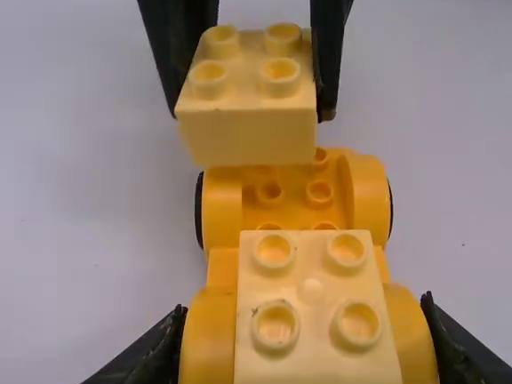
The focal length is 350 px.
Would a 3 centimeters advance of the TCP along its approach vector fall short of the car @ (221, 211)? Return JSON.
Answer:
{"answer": false}
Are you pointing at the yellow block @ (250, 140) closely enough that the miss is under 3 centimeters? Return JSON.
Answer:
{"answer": false}
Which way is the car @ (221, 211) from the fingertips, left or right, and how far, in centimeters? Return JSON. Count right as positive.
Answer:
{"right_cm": -2.0}
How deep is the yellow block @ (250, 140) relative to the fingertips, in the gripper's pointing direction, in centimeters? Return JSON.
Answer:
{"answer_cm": 1.4}
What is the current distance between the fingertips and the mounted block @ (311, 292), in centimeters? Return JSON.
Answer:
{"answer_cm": 2.8}
